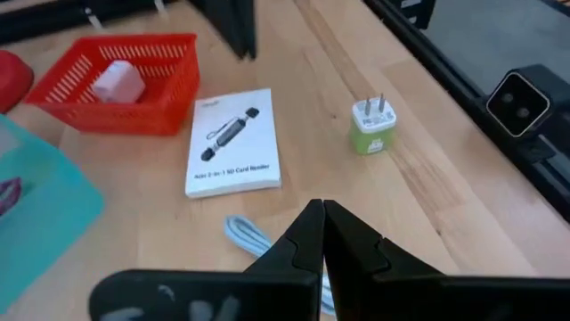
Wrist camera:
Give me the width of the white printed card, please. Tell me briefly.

Best guess: 8.3 centimetres.

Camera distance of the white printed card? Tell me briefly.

Close to 27.5 centimetres.

